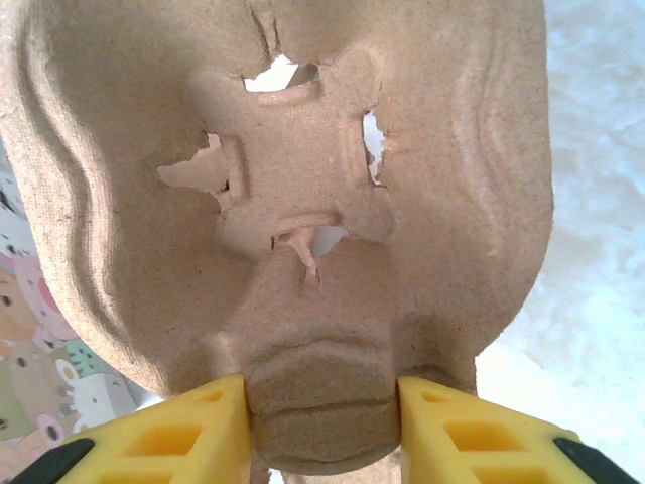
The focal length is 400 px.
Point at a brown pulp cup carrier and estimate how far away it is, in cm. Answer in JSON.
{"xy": [191, 286], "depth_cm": 9.6}
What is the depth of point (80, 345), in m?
0.28
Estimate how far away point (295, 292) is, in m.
0.10
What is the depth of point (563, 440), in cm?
6.3
